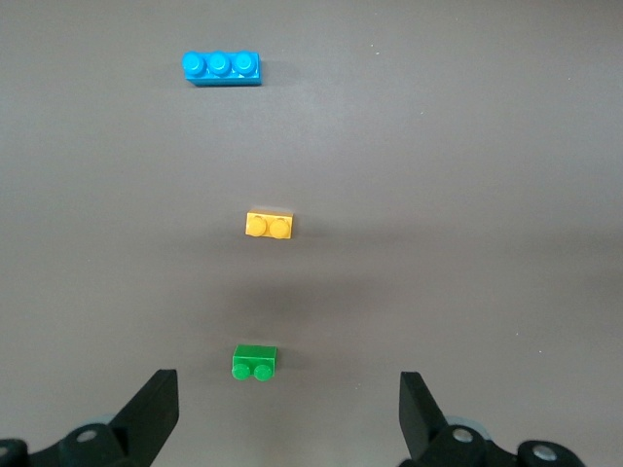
gripper axis vs the yellow block: inside 3 cm?

no

What's the left-right, up-down, front-back correction to get the jaws on the blue three-stud brick located at x=206, y=68? Give it in centimetres.

12.6 cm left, 24.8 cm up and 33.2 cm forward, relative to the hand.

From the tips of the fingers, how far is it to the green two-stud brick located at x=256, y=360? Give it in centimetres.

I estimate 42.3 cm.

